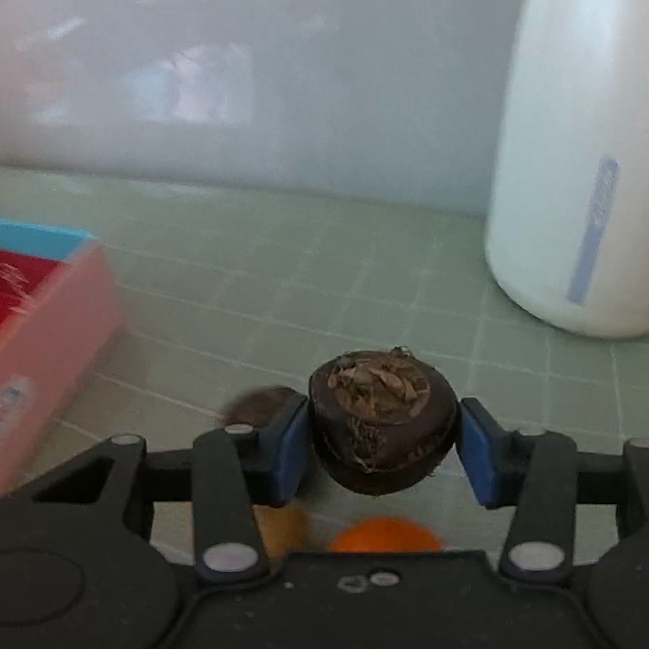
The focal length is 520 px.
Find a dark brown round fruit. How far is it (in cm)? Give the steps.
Pixel: (385, 426)
Edge pixels: (312, 430), (460, 412)
Apparent size = √((460 - 312)² + (430 - 412)²) = 149 px
True size ≈ 3.5 cm
Distance from the camera = focal length · true size / apparent size = 520 · 3.5 / 149 = 12.2 cm
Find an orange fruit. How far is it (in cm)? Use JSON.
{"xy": [387, 536], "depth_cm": 14.0}
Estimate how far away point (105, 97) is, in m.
0.424
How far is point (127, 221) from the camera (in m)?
0.358
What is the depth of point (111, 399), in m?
0.222
